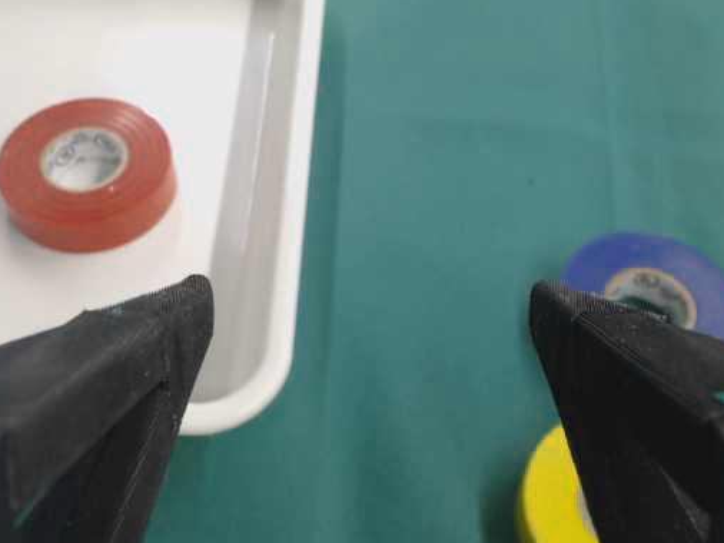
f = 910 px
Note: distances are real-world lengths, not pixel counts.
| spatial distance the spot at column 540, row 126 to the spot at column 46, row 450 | 0.38 meters |
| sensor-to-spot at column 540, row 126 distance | 0.44 meters |
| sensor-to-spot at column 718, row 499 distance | 0.10 meters |
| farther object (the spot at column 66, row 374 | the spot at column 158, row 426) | The spot at column 158, row 426 |
